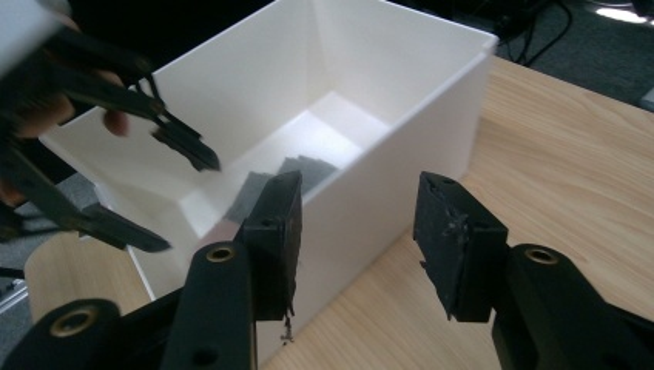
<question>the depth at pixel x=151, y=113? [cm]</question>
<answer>17.8 centimeters or so.</answer>
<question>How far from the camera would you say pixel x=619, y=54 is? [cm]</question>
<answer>That's 122.2 centimeters.</answer>
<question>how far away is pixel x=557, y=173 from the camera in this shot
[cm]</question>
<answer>I'd say 31.9 centimeters.</answer>
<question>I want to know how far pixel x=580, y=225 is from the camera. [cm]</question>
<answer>It's 28.6 centimeters away.</answer>
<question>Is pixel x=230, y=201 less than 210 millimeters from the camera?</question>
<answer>no</answer>
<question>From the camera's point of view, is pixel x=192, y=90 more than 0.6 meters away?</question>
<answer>no</answer>
